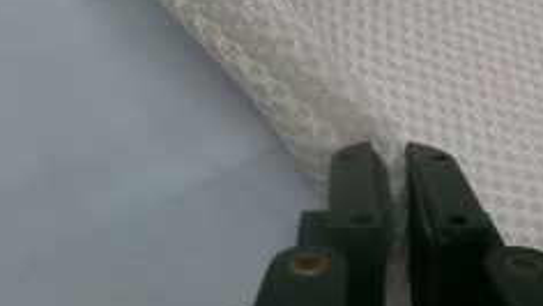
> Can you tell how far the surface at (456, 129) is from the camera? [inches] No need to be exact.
5 inches
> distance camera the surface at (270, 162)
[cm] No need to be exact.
14 centimeters
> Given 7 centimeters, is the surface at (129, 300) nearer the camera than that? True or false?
false
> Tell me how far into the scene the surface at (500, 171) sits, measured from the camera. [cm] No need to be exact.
13 centimeters
